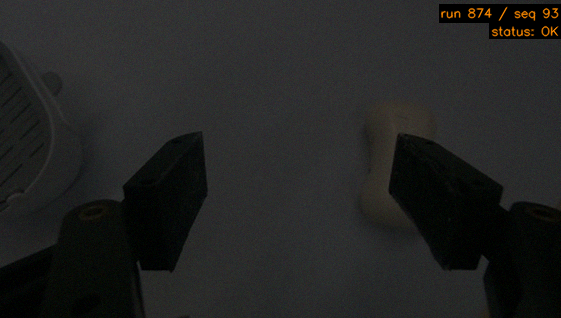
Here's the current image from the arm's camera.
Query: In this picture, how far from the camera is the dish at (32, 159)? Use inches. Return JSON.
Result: {"estimate_in": 7.3}
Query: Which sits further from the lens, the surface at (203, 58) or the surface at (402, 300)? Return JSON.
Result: {"estimate": "surface at (203, 58)"}
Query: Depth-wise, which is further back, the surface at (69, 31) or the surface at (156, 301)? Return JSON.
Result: {"estimate": "surface at (69, 31)"}
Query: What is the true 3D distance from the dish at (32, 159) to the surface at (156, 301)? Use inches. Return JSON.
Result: {"estimate_in": 4.9}
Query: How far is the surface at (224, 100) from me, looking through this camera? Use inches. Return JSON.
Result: {"estimate_in": 9.4}
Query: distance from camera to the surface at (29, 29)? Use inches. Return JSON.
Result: {"estimate_in": 10.4}
